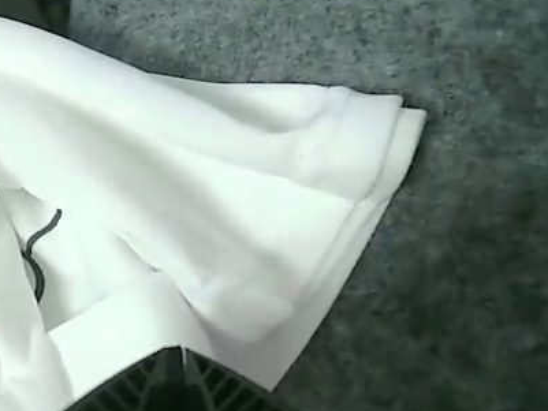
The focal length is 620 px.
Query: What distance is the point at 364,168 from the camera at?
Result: 0.145 m.
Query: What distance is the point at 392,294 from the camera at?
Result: 0.155 m.
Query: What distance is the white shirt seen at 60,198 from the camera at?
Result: 0.155 m.
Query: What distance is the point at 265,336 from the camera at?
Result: 0.146 m.
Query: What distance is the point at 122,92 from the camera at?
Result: 0.164 m.
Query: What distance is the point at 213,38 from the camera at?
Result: 0.193 m.
